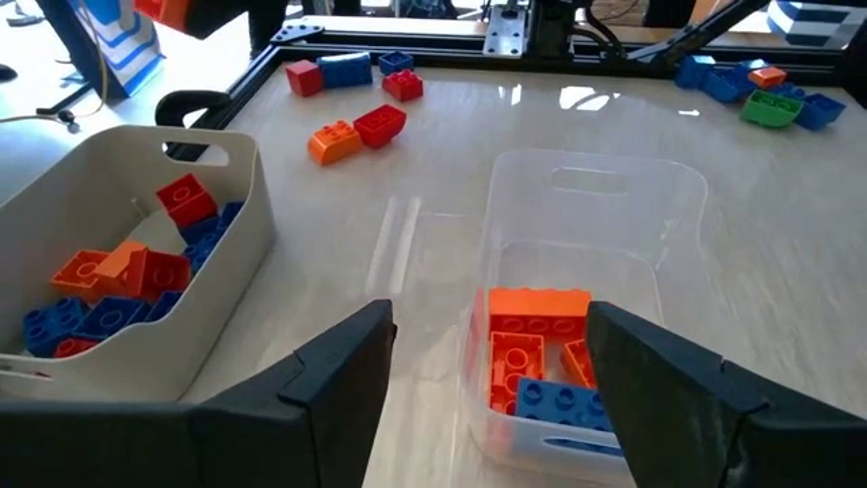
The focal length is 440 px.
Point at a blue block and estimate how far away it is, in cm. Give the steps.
Location: (344, 68)
Endpoints: (321, 73), (371, 68)
Size in the image = √((371 − 321)² + (73 − 68)²) = 50 px
Physical size ≈ 6.1 cm
Depth = focal length × physical size / size in the image = 440 × 6.1 / 50 = 53.7 cm
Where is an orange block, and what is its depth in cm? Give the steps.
Location: (335, 141)
Endpoints: (310, 152), (356, 132)
Size in the image = √((356 − 310)² + (152 − 132)²) = 50 px
Physical size ≈ 5.0 cm
Depth = focal length × physical size / size in the image = 440 × 5.0 / 50 = 44.0 cm
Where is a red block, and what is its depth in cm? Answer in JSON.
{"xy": [377, 124], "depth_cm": 44.9}
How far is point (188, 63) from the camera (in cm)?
260.4
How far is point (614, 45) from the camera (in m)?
0.555
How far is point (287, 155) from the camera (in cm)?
45.3
